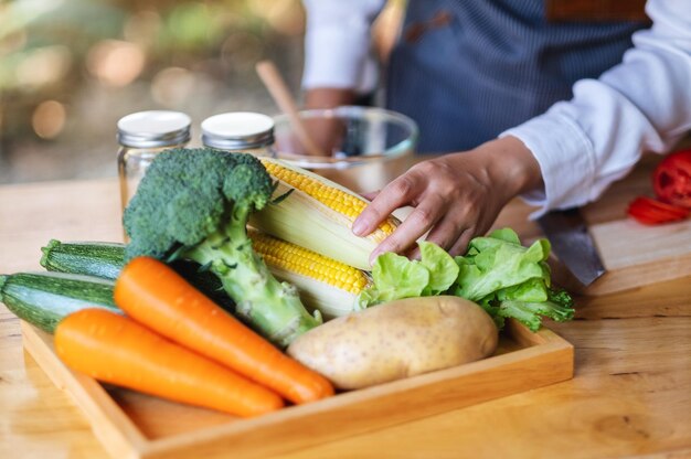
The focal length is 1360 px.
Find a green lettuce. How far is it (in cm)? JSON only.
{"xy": [478, 279], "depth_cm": 108.4}
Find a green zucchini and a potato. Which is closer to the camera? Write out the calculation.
Green zucchini: at (116, 262), depth ≈ 109.8 cm
Potato: at (397, 341), depth ≈ 99.1 cm
Compare the depths: 99.1 < 109.8
Answer: potato
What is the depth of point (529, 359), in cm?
102.8
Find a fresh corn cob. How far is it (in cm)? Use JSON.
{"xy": [319, 215], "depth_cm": 110.7}
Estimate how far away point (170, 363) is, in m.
0.983
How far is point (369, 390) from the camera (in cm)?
97.5
